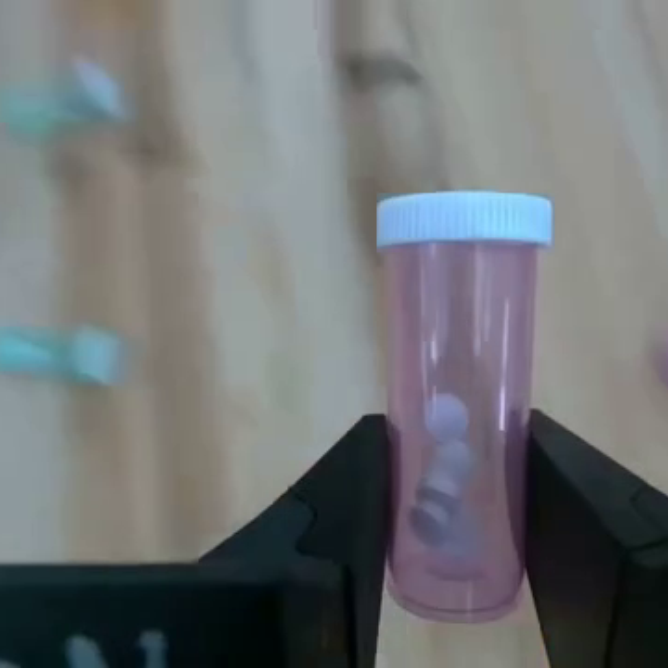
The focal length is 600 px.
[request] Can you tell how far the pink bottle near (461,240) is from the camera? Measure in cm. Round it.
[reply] About 9 centimetres
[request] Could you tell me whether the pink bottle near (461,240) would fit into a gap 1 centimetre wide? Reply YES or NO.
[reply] NO
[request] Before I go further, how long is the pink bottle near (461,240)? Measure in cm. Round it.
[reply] About 6 centimetres
